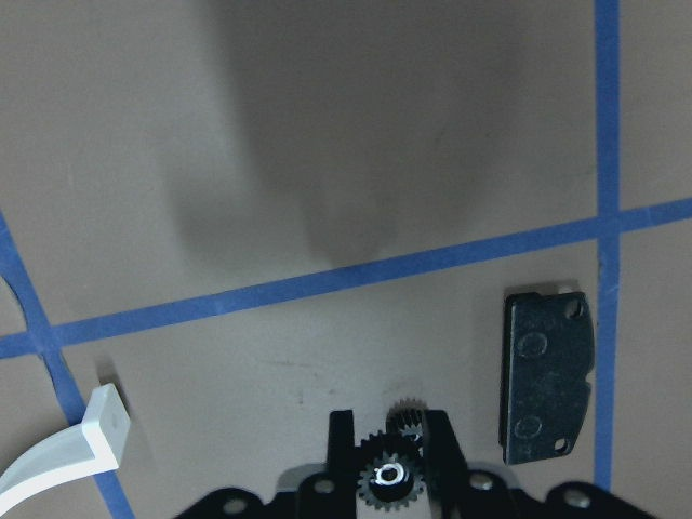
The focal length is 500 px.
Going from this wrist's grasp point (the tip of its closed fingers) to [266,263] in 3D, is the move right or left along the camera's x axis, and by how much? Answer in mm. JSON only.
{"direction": "left", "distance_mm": 46}

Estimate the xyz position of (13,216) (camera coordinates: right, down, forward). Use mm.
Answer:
(-125, -17, 186)

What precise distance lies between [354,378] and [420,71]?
0.134 metres

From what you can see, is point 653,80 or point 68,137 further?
point 653,80

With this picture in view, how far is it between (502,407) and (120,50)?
0.722ft

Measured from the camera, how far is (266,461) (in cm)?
23.9

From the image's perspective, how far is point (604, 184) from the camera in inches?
8.38

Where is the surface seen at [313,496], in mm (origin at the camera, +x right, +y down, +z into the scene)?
(-8, 51, 109)

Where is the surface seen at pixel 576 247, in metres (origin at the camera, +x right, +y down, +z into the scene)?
(0.101, -0.006, 0.221)

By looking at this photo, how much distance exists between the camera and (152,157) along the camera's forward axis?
0.608ft

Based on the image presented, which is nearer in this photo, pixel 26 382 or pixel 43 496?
pixel 26 382

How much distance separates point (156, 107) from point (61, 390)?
4.98 inches

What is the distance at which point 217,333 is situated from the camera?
0.213 metres

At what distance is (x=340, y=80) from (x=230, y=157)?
5.0cm

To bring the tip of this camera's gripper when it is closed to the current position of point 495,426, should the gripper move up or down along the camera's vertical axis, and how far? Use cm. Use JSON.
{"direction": "down", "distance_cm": 2.5}

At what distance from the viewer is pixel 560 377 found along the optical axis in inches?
9.12

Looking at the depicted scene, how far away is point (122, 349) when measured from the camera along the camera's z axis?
0.210 m

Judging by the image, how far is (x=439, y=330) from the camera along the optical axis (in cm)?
22.7

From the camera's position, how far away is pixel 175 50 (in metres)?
0.174

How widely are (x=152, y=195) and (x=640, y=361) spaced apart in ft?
0.782

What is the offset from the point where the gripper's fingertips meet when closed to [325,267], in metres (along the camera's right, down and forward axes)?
(-0.022, -0.055, 0.049)

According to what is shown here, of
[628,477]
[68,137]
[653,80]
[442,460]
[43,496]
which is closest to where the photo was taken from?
[442,460]

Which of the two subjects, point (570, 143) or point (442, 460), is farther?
point (570, 143)

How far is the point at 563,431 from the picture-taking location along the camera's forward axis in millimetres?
243

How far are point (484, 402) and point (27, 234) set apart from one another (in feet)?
0.691

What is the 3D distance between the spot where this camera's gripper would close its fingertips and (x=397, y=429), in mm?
80

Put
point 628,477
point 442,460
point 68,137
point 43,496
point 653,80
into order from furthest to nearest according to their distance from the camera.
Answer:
point 628,477 > point 43,496 > point 653,80 > point 68,137 > point 442,460
